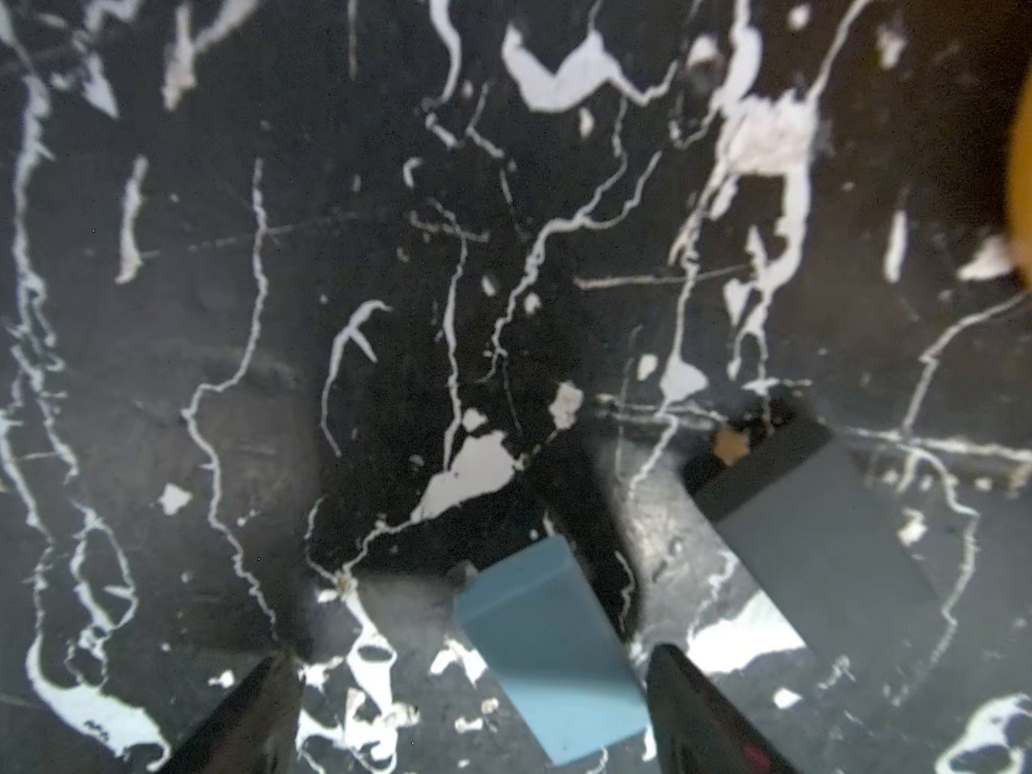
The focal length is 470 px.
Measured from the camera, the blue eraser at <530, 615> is 0.09 m away.
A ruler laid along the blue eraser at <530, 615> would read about 0.05 m.
